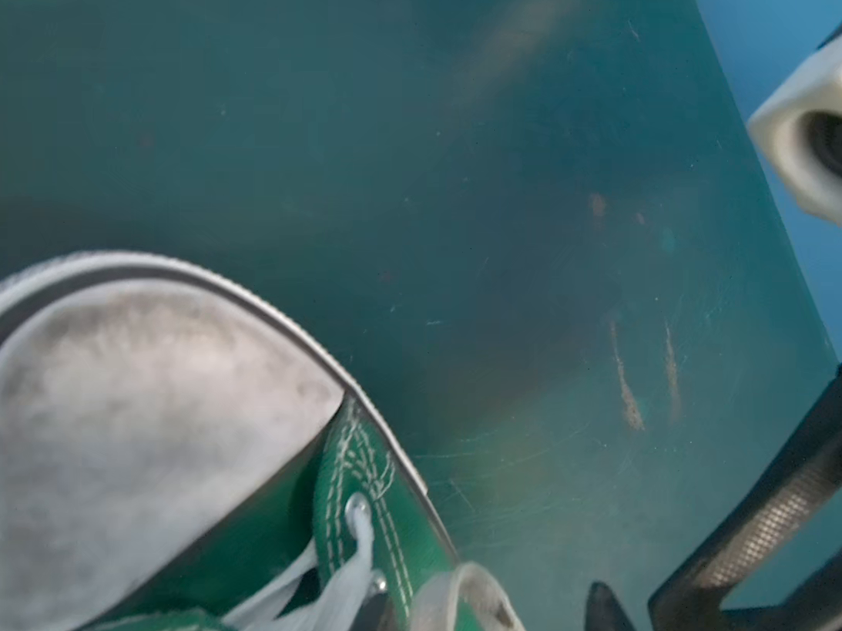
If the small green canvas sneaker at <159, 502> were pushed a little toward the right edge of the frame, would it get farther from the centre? no
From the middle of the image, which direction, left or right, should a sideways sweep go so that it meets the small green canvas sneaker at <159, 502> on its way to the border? left
